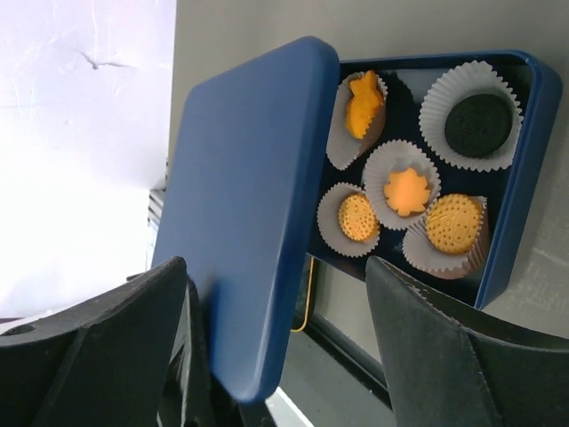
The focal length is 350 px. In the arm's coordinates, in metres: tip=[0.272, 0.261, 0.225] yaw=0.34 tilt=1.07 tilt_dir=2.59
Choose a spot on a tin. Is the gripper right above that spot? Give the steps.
Tin: at (524, 178)
Spot straight below the gripper: (300, 258)
Gap right in the image ≈ 0.048 m
Gap up in the image ≈ 0.037 m
Image right, in the arm's axes = (cos(yaw), sin(yaw)) = (cos(0.34), sin(0.34)) = (0.943, 0.333)
Image up, in the arm's axes = (-sin(yaw), cos(yaw)) = (-0.333, 0.943)
Move = gap right · image right + gap up · image up = 0.048 · (0.943, 0.333) + 0.037 · (-0.333, 0.943) = (0.033, 0.051) m
Goal = tip + move = (0.272, 0.261) + (0.033, 0.051) = (0.305, 0.312) m
Distance to move = √(0.033² + 0.051²) = 0.061 m
Lined up (within 0.02 m)? 0.061 ≥ 0.02, so no
